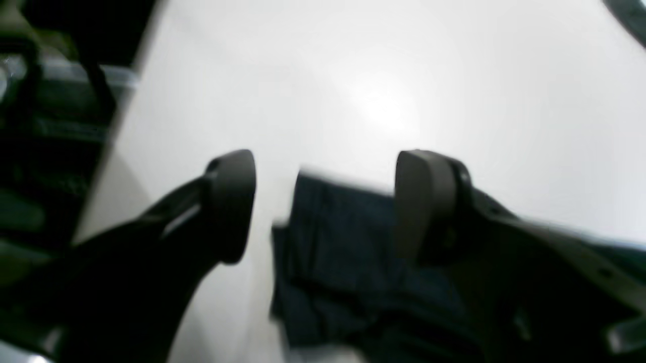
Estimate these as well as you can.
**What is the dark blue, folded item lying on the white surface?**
A piece of cloth

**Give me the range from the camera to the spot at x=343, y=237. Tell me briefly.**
Approximately 23.9 cm.

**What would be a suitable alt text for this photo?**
A gripper's two black fingers reach toward dark blue fabric on a white surface.

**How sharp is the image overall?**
Blurry and soft

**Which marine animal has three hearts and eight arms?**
An octopus

